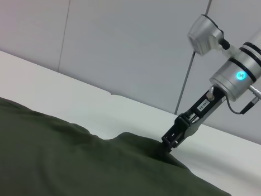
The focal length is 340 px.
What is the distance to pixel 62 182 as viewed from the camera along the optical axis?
46.0cm

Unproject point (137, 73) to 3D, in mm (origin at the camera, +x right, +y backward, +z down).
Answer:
(19, -911, -66)

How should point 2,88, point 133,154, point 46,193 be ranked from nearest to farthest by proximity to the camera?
point 46,193
point 133,154
point 2,88

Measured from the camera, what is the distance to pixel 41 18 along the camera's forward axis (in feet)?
3.241

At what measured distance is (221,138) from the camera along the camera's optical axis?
804mm

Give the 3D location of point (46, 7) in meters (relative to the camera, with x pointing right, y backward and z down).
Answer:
(-0.237, -0.973, -0.254)

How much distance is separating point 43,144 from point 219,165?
33.3cm

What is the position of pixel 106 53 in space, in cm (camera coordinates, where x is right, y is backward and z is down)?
(-6.6, -93.4, -12.2)

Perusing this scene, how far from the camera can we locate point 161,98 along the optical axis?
0.902 meters

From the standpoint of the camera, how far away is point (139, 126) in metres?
0.749

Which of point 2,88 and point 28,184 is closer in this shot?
point 28,184

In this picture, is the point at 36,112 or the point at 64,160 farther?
the point at 36,112

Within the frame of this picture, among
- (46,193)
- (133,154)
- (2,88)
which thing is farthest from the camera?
(2,88)

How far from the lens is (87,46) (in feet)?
3.124

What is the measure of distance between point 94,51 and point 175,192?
0.544 m

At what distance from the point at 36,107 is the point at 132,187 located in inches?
12.28

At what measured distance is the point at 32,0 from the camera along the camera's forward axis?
38.78 inches

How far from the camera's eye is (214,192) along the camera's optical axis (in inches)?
20.77

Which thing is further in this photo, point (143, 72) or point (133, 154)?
point (143, 72)

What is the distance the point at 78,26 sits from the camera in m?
0.948

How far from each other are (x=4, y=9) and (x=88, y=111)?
1.596 ft

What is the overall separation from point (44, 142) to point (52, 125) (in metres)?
0.074

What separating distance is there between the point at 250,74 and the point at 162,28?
378 mm
